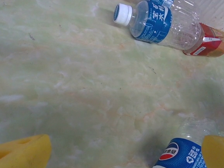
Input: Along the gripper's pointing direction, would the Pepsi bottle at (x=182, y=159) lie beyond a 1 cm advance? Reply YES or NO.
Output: YES
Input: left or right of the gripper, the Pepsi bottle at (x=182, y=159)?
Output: Right
